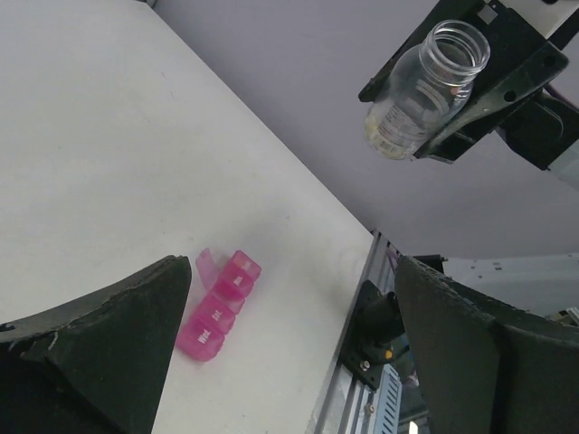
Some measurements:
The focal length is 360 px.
Fingertips to the bottle: how far? [inches] Use a full sentence.

Measured from the fingertips, the bottle is 5.4 inches away.

